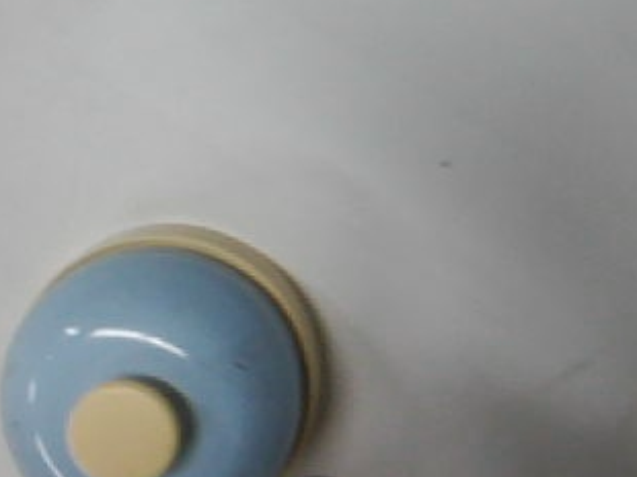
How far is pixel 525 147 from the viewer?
0.665 ft

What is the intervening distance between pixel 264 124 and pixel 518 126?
0.050 metres

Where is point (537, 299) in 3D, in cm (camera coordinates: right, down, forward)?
(4.4, 1.2, 20.7)

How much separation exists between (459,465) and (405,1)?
9.5cm

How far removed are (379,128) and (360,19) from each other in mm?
21

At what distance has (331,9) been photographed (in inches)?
7.93

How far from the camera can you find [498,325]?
0.682 feet

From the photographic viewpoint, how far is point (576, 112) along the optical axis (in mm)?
201

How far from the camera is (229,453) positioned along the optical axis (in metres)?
0.180

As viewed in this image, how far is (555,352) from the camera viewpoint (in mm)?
208

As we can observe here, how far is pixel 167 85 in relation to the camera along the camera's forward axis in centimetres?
20.6

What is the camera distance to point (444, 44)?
0.659 ft

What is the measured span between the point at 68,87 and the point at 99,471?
80mm

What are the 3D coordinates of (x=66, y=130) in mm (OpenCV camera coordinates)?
(-52, -22, 208)

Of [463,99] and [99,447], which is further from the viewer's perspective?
[463,99]

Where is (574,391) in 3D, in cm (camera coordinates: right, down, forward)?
(5.2, 3.1, 20.9)

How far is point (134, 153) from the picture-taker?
20.8 cm

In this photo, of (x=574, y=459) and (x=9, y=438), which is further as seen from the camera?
(x=574, y=459)

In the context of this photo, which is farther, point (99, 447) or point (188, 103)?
point (188, 103)

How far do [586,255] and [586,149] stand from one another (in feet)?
0.069
